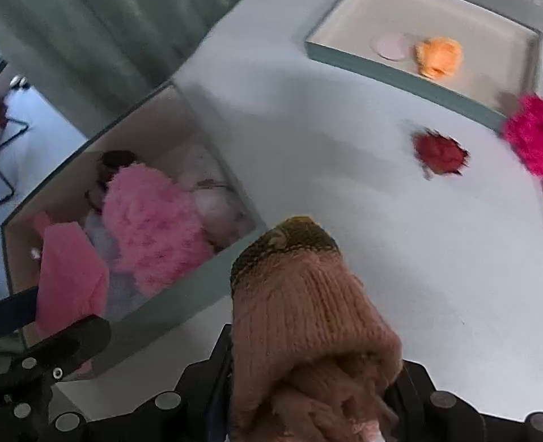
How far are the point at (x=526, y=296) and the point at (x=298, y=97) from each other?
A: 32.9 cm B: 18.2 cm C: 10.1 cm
A
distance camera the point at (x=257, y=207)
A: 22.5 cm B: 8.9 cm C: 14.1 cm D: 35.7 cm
D
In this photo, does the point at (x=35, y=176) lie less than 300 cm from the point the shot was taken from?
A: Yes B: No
A
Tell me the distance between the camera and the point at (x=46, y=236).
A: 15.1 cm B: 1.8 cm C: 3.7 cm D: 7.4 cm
A
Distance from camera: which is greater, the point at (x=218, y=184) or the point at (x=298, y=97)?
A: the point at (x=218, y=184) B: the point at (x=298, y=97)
B
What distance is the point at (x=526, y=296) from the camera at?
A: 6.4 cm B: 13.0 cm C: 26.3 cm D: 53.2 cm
C
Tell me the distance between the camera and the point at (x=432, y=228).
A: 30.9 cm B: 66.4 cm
A
